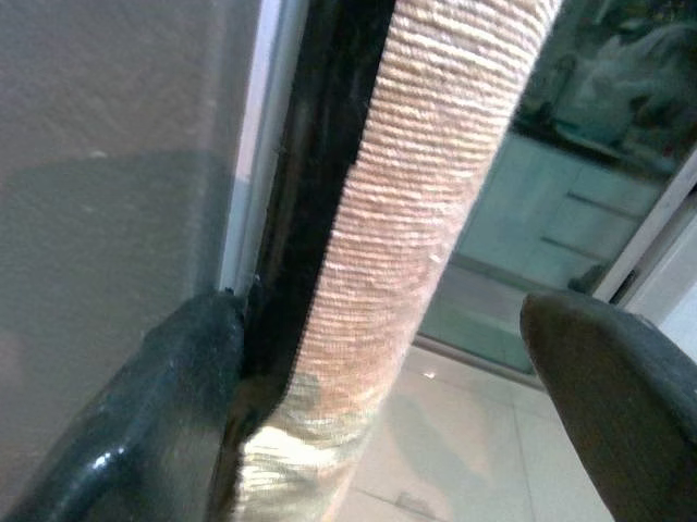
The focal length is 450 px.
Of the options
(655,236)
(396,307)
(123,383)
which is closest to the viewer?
(123,383)

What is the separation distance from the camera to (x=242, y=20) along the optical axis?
0.259ft

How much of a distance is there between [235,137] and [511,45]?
0.172 feet

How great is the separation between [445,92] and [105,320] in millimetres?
82

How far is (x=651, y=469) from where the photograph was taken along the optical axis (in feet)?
0.211

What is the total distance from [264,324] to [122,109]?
48 millimetres

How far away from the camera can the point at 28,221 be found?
91 millimetres

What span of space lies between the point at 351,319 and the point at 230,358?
0.026m

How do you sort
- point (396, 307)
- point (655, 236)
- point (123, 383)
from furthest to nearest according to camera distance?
point (655, 236)
point (396, 307)
point (123, 383)

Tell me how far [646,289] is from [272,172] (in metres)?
1.319

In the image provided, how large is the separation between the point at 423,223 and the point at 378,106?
24 millimetres

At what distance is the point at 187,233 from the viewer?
0.087 meters

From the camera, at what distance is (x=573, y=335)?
0.275ft

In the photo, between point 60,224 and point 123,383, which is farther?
point 60,224

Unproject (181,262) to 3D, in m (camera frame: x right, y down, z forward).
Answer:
(-0.033, 0.000, 0.086)

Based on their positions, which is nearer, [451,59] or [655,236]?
[451,59]

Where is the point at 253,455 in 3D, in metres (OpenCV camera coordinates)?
(-0.023, 0.045, 0.103)

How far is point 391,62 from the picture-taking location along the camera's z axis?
0.064m

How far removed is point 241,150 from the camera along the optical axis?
0.085m

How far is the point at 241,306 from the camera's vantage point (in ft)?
0.316

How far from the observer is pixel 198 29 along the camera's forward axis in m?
0.081

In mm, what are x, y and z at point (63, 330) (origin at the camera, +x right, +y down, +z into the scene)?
(-66, 15, 101)

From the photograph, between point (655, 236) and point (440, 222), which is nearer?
point (440, 222)
